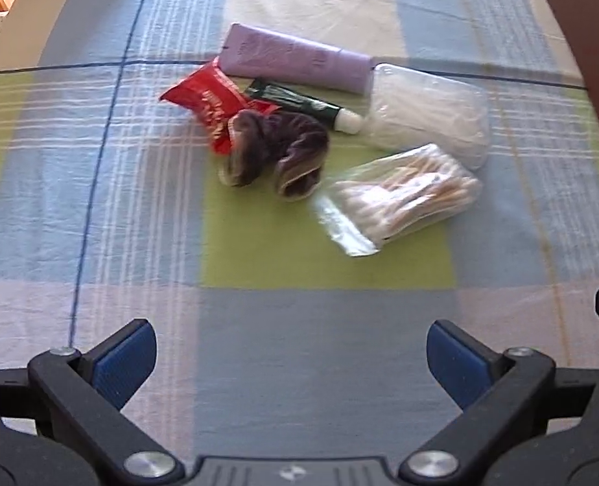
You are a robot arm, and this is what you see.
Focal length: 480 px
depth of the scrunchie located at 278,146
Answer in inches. 10.6in
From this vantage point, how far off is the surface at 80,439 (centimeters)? 6.9cm
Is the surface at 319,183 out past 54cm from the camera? no
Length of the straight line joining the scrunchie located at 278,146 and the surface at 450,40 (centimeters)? 20.3cm
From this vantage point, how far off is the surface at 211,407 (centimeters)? 23.9cm
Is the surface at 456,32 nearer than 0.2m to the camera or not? no
